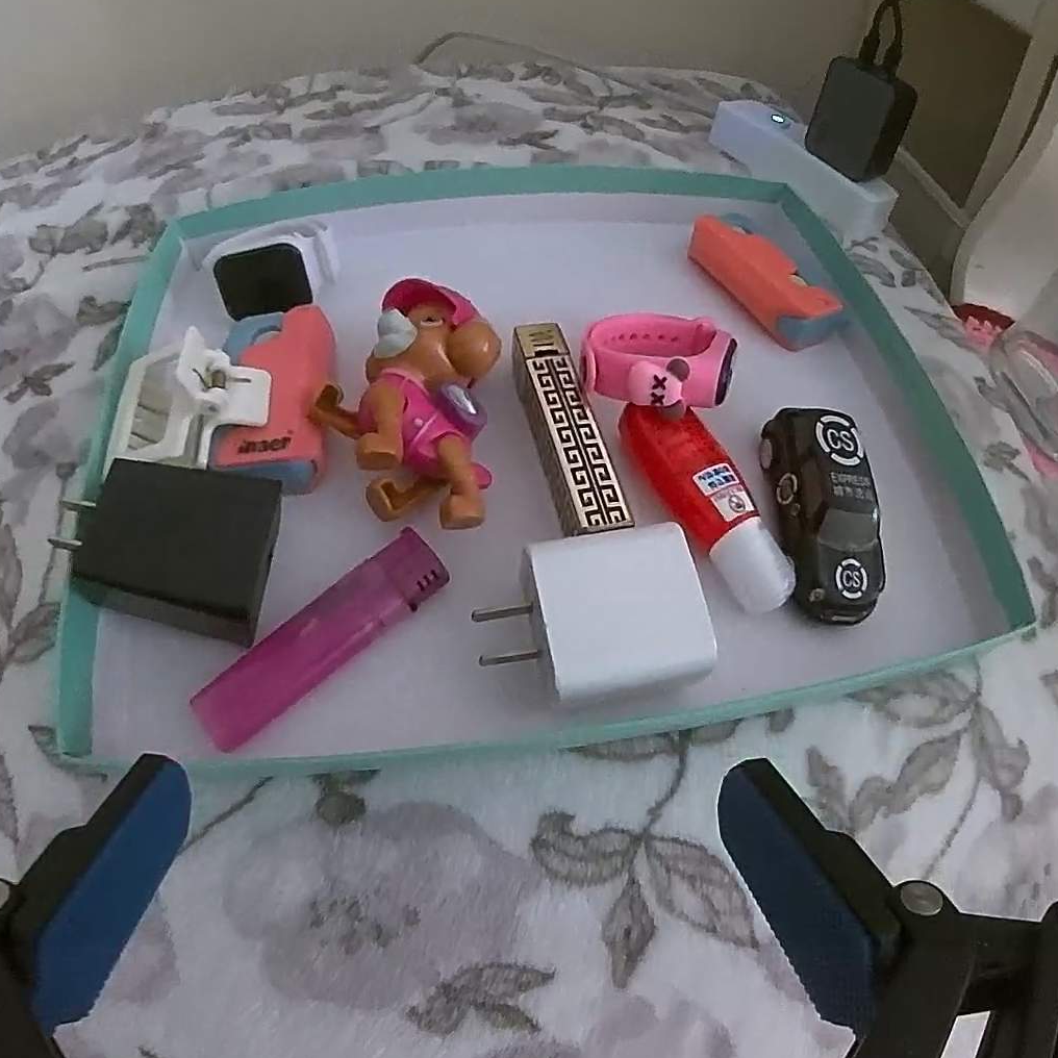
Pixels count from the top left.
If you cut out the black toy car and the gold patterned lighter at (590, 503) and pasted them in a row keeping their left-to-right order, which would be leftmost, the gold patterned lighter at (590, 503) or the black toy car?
the gold patterned lighter
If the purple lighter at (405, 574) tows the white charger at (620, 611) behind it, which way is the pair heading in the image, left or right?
left
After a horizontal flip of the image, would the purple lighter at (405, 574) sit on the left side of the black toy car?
no
